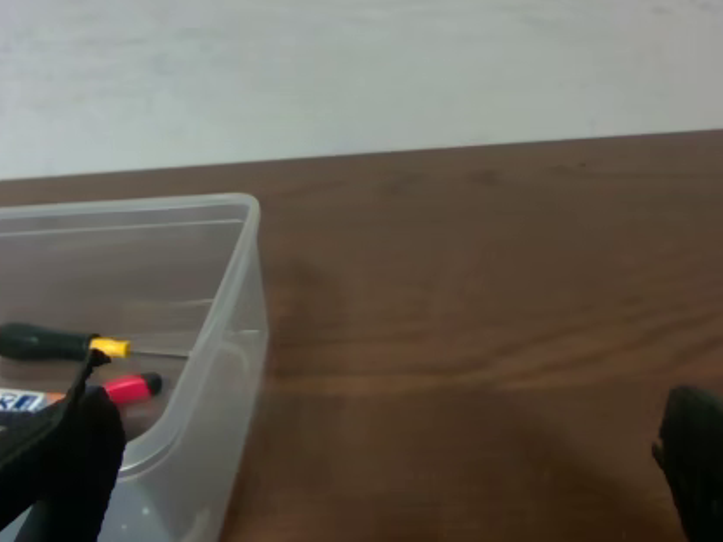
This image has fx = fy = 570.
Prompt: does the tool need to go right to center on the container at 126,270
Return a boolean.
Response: False

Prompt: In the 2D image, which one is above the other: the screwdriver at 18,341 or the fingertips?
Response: The screwdriver at 18,341.

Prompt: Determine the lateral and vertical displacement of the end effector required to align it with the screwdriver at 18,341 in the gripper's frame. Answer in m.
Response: Left: 0.24 m and down: 0.14 m.

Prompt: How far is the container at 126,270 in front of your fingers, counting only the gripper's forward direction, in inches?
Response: Approx. 9 in.

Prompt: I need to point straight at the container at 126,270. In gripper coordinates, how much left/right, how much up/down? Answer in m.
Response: Left: 0.16 m and down: 0.10 m.

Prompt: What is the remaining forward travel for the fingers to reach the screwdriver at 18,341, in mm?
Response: Approx. 221 mm.

